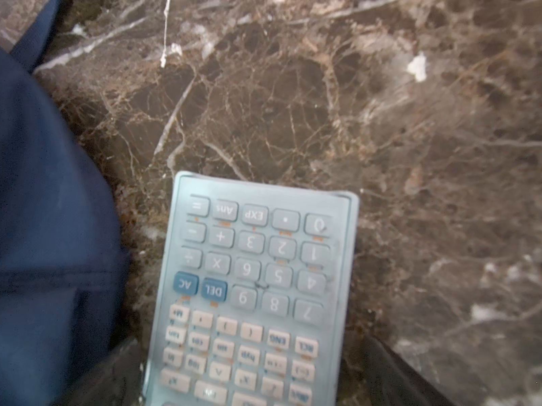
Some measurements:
How far does the camera sit from point (151, 44)?
A. 25.1 cm
B. 12.5 cm
C. 6.3 cm
B
Let me know whether point (102, 161) is farther from the camera than 22 cm.
A. No
B. Yes
A
depth from camera for point (306, 176)
A. 11.2 cm
B. 7.7 cm
A
Checking: how far is point (171, 381) from my camera right now?
A. 9.4 cm
B. 6.2 cm
C. 14.5 cm
A
